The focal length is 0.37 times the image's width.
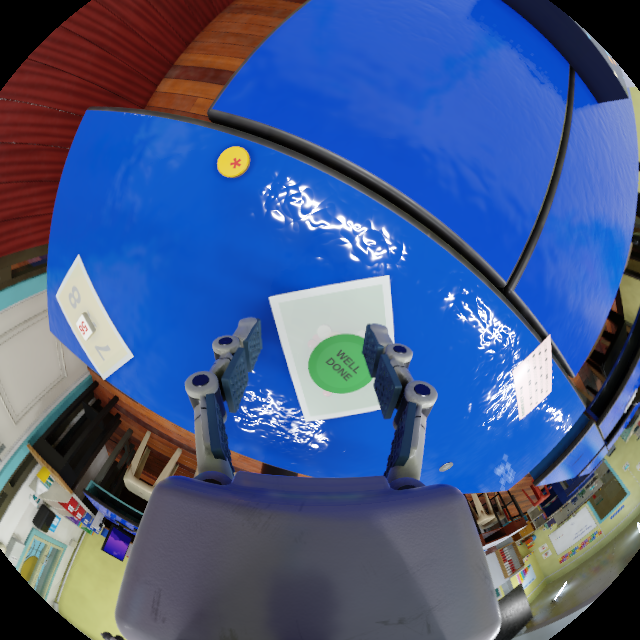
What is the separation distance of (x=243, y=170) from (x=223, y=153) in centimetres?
2.5

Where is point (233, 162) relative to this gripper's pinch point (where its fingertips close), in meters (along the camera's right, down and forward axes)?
(-0.065, -0.143, 0.013)

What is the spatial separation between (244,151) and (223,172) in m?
0.024

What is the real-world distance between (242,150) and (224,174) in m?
0.025

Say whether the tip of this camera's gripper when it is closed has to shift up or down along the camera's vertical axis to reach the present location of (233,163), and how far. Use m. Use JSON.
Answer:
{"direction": "up", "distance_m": 0.142}

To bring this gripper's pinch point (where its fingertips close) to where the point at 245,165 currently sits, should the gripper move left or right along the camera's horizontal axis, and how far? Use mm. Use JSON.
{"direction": "left", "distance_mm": 55}

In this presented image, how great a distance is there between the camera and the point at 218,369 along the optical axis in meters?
0.099

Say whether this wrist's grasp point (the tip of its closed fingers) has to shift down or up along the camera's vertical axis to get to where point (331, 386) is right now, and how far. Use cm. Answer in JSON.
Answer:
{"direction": "down", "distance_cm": 4.9}

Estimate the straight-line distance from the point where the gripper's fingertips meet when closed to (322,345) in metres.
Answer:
0.073

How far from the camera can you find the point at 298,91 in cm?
13.3

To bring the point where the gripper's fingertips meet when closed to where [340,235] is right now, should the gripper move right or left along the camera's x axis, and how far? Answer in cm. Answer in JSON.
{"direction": "right", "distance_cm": 2.1}

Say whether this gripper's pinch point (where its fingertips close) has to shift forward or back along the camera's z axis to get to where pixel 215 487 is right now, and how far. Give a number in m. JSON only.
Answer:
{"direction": "back", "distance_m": 0.099}

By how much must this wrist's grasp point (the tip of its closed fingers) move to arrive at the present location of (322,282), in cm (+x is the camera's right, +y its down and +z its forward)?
(0.6, -4.8, 5.9)

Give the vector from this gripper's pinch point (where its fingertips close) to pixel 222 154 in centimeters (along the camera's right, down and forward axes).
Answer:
(-7.5, -15.1, 1.0)

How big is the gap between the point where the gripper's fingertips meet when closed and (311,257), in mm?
85

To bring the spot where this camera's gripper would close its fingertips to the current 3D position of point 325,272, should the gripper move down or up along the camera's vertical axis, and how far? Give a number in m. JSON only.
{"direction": "up", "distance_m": 0.056}

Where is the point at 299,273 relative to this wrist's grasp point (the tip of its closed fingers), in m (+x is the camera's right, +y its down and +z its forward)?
(-0.013, -0.055, 0.056)

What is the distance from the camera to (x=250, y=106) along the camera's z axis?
0.449 feet

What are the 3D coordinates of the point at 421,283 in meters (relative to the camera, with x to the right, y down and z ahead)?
(0.092, -0.033, 0.199)

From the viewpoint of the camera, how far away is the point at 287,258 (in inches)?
7.46
